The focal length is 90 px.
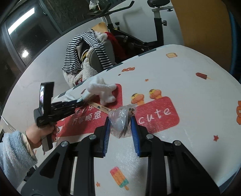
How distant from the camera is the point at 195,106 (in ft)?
0.471

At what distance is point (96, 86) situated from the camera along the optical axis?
9.10 inches

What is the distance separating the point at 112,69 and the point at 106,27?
0.600 metres

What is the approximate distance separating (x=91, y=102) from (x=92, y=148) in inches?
10.62

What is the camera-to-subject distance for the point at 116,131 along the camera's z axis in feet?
0.384

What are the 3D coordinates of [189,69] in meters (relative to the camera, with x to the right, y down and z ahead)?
(0.205, -0.081, 0.213)

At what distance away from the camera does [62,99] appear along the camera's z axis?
1.687 feet

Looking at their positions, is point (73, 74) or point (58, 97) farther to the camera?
point (73, 74)

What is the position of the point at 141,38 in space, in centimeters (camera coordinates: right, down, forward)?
(27.1, -77.1, 102.9)

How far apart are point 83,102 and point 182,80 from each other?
0.328 metres

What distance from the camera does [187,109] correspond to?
0.150 metres

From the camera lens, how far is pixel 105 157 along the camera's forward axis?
162mm

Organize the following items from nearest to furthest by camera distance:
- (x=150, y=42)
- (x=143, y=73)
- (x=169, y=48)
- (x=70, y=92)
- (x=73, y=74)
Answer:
(x=143, y=73)
(x=169, y=48)
(x=70, y=92)
(x=150, y=42)
(x=73, y=74)

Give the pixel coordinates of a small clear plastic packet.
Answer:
(120, 120)

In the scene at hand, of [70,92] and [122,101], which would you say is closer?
[122,101]

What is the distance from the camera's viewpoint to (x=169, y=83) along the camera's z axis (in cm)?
21.7

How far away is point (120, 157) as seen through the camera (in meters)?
0.152

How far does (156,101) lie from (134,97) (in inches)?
2.54
